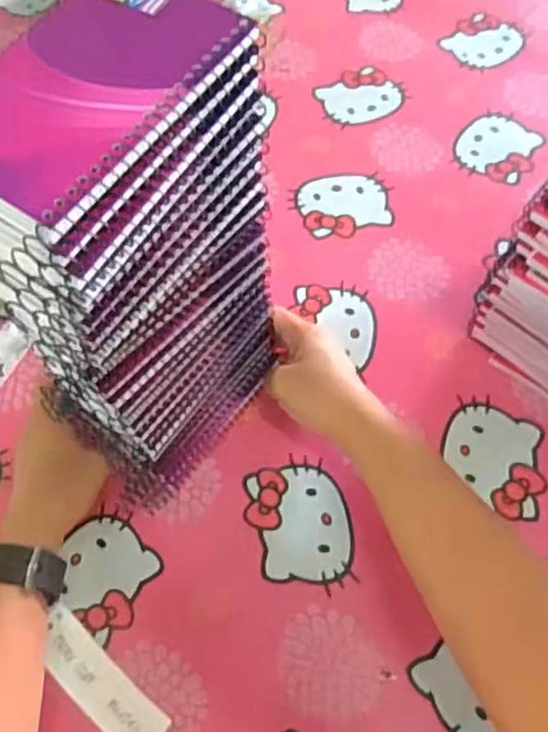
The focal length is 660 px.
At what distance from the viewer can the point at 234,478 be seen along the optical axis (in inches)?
18.97

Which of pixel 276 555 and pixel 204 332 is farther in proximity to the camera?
pixel 276 555

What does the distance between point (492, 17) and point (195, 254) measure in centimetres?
57.2

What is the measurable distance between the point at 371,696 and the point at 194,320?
0.259 m

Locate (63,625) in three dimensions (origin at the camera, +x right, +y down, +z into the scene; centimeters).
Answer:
(-14.1, 17.2, 43.3)

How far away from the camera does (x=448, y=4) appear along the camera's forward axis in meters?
0.732

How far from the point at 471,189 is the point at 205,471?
0.353 m

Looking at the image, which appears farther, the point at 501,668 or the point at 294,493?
the point at 294,493

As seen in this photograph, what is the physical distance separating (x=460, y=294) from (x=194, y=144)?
335 mm

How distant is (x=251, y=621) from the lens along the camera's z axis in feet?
1.437

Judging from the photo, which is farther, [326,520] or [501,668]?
[326,520]

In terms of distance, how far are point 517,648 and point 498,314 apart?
0.818 ft

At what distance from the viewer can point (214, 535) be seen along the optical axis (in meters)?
0.465

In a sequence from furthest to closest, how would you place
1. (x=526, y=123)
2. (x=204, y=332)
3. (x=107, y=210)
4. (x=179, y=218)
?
(x=526, y=123), (x=204, y=332), (x=179, y=218), (x=107, y=210)

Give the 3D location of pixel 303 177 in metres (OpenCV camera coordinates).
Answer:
(0.026, -0.173, 0.614)

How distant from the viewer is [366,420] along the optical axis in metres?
0.398

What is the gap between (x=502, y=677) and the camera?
31.3cm

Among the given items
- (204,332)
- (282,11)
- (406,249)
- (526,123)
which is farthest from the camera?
(282,11)

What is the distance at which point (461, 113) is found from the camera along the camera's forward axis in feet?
2.146

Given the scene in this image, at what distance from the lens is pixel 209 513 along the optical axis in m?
0.472

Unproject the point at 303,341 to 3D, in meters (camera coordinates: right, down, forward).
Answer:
(0.019, -0.016, 0.446)

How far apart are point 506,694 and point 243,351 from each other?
25.7 cm

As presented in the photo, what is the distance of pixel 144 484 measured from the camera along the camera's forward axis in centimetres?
44.3
